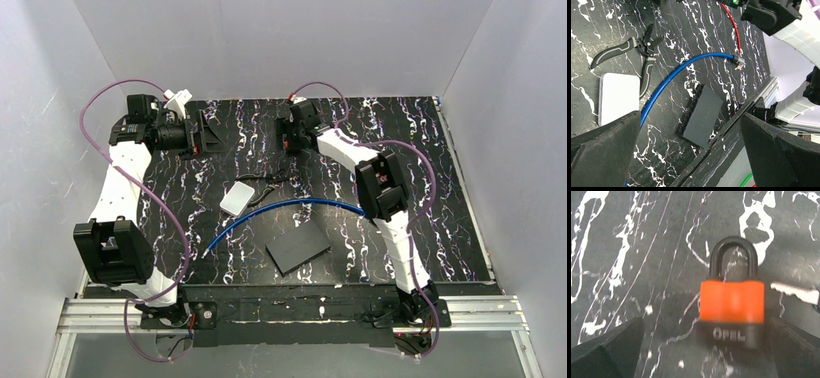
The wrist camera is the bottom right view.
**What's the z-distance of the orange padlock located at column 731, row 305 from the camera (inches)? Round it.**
Around 6 inches.

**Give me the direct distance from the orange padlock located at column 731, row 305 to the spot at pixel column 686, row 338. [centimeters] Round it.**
Around 5 centimeters.

